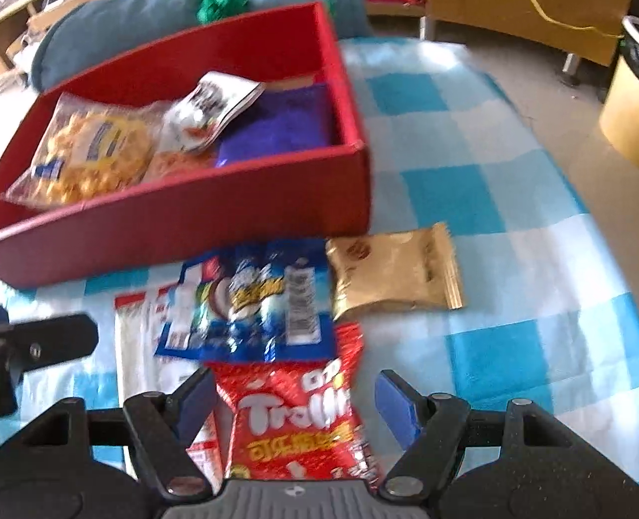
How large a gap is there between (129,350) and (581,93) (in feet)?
3.481

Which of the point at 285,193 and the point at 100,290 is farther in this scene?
the point at 100,290

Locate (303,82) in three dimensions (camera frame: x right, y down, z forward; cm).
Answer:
(-1.2, -15.4, 29.7)

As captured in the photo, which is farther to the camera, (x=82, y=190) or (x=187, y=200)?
(x=82, y=190)

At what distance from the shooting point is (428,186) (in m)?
0.230

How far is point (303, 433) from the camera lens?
0.157m

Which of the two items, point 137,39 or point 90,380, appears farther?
point 137,39

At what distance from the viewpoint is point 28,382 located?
195 mm

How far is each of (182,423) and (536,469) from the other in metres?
0.087

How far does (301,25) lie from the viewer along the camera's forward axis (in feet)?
0.861

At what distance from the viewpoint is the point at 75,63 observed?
272mm

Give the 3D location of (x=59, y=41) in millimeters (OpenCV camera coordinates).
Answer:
(-265, -241, 269)

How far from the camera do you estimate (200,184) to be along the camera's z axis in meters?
0.164

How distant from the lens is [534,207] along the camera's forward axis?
0.213m

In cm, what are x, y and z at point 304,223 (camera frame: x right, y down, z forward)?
(-0.8, -2.0, 20.0)

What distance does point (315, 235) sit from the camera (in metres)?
0.210

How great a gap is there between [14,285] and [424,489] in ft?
1.031

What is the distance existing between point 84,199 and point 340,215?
0.540ft

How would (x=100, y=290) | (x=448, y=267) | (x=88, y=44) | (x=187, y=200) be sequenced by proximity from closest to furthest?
(x=187, y=200) < (x=448, y=267) < (x=100, y=290) < (x=88, y=44)

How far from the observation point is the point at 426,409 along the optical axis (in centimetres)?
9.3

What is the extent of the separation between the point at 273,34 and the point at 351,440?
29.6 centimetres

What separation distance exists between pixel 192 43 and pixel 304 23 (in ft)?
0.308

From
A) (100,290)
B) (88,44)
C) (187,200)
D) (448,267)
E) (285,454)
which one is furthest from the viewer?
(88,44)
